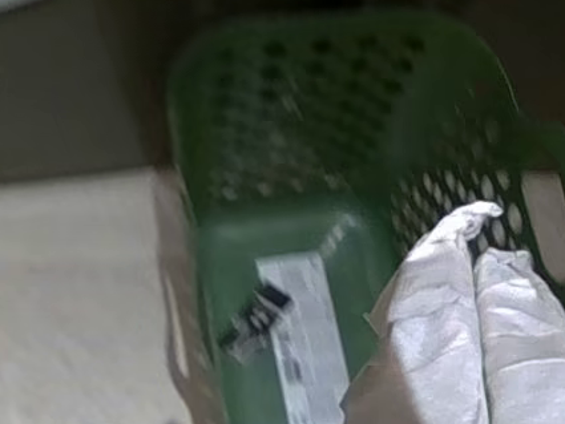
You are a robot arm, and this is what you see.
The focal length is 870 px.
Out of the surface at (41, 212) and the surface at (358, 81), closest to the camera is the surface at (358, 81).
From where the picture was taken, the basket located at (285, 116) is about 0.804m away.
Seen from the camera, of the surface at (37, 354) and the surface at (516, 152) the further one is the surface at (37, 354).
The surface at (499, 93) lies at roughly 0.695m from the camera.
